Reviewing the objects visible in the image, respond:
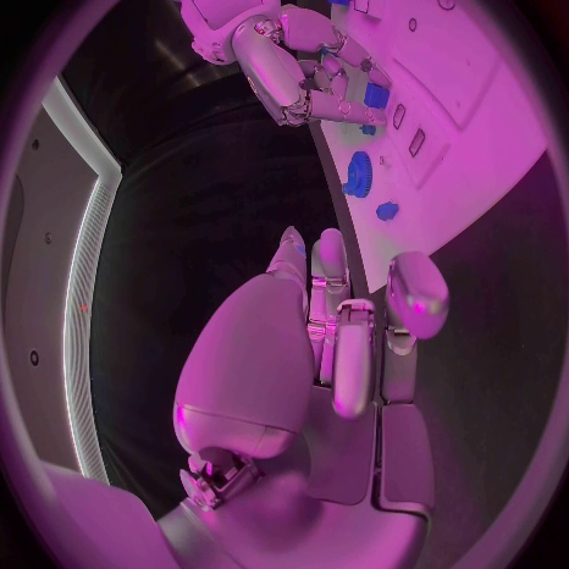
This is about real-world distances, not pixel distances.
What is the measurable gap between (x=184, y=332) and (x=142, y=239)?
0.56 metres

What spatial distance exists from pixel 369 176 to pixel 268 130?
3.262 feet

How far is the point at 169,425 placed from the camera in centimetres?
51.3

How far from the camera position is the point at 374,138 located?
0.552ft

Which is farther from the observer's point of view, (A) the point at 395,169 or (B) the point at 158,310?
(B) the point at 158,310

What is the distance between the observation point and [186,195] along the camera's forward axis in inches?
30.84

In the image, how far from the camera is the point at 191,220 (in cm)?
74.3

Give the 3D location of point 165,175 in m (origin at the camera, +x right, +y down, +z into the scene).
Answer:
(-0.796, -0.583, 0.837)

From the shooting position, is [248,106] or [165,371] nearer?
[165,371]

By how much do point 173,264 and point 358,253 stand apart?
782 millimetres

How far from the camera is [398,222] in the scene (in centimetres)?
16.0

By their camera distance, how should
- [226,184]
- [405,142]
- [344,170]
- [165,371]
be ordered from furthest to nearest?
[226,184]
[165,371]
[344,170]
[405,142]

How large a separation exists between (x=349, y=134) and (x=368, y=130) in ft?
0.27

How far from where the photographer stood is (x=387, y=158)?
0.497 ft

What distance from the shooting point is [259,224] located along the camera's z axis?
724mm

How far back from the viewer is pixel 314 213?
0.70 meters

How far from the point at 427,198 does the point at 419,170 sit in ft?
0.08

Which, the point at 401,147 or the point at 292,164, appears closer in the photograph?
the point at 401,147

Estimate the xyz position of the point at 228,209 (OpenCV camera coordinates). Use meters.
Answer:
(-0.273, -0.294, 0.749)

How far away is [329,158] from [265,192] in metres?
0.46

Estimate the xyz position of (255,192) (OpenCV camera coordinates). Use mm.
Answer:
(-145, -369, 768)

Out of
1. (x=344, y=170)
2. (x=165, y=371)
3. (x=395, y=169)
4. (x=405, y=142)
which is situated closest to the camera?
(x=405, y=142)

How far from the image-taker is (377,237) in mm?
208
